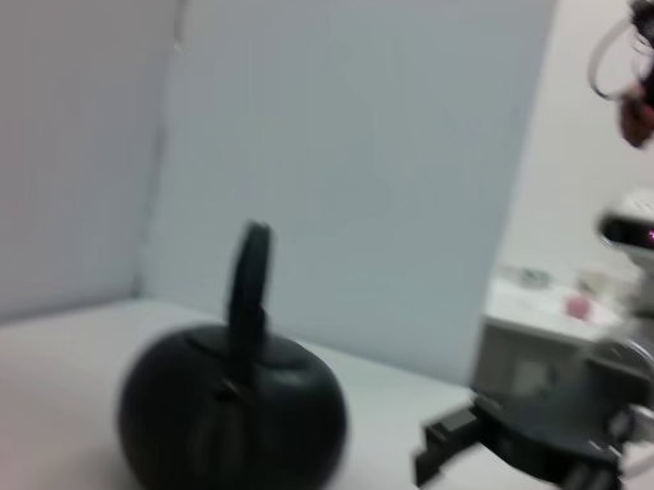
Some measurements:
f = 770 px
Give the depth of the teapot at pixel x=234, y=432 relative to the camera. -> 35.1 cm
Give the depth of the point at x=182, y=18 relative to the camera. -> 88.9 cm
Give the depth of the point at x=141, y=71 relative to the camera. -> 82.7 cm
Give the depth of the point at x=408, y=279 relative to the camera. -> 85.2 cm
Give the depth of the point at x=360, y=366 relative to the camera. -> 81.8 cm
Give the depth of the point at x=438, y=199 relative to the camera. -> 83.9 cm
